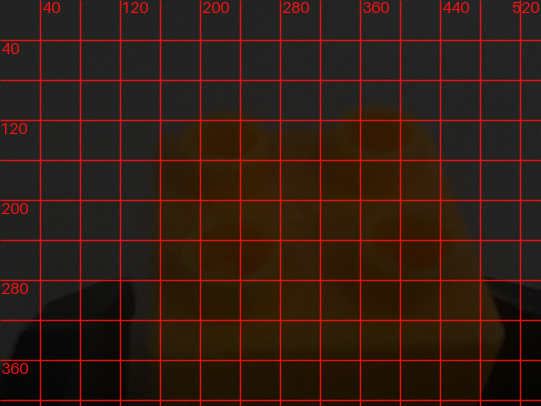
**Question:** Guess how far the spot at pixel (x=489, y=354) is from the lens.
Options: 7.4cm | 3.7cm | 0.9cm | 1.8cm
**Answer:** 7.4cm

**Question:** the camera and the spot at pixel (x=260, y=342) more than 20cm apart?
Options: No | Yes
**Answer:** No

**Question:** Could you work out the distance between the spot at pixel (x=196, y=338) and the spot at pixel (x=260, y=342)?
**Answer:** 0.6cm

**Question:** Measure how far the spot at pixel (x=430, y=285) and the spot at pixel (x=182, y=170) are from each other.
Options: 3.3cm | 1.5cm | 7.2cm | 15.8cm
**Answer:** 3.3cm

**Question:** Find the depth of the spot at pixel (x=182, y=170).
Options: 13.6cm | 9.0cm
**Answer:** 9.0cm

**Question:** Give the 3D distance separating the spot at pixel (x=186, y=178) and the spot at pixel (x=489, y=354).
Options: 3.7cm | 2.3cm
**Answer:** 3.7cm

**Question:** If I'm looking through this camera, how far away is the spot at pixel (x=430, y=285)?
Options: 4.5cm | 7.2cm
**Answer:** 7.2cm

